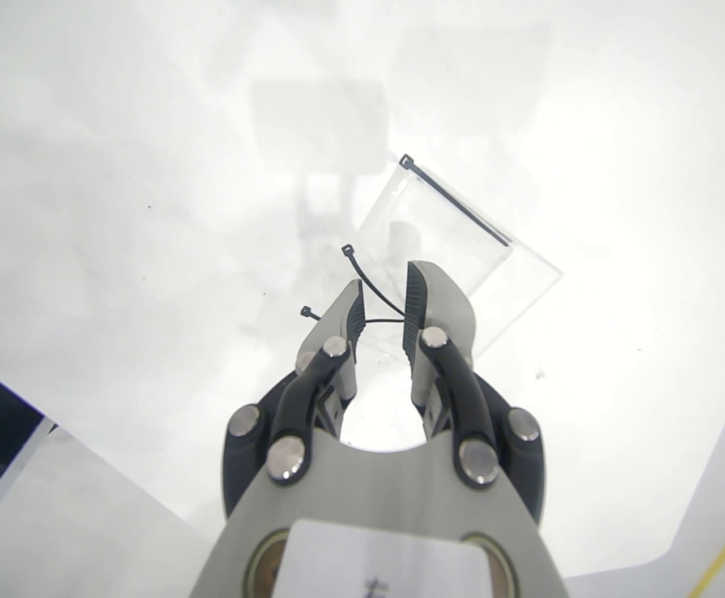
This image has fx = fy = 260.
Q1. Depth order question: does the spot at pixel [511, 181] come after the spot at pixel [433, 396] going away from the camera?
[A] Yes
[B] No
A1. [A] Yes

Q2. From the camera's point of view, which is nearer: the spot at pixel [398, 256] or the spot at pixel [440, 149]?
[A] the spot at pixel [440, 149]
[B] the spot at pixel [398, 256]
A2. [A] the spot at pixel [440, 149]

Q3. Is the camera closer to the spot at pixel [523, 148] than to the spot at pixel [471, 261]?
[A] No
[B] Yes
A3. [B] Yes

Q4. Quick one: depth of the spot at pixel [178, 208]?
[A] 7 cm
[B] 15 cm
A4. [B] 15 cm

